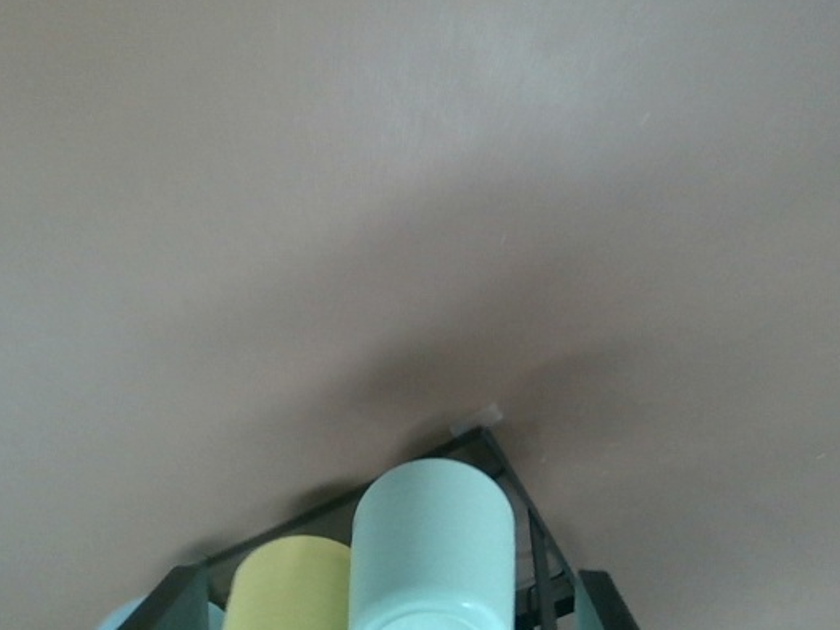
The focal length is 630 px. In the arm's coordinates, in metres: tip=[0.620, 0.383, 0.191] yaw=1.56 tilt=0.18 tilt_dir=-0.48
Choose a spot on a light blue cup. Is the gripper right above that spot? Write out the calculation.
Light blue cup: at (432, 527)
Going straight down, the gripper lands at: (443, 369)
Error right in the image ≈ 0.004 m
Error up in the image ≈ -0.019 m
Image right, in the arm's axes = (cos(yaw), sin(yaw)) = (cos(1.56), sin(1.56)) = (0.011, 1.000)
Image up, in the arm's axes = (-sin(yaw), cos(yaw)) = (-1.000, 0.011)
Move = error right × image right + error up × image up = 0.004 × (0.011, 1.000) + (-0.019) × (-1.000, 0.011) = (0.019, 0.004) m
Target = tip + move = (0.620, 0.383) + (0.019, 0.004) = (0.639, 0.387) m
Length of the move = √(0.019² + 0.004²) = 0.019 m
Lined up (within 0.02 m)? 0.019 < 0.02, so yes
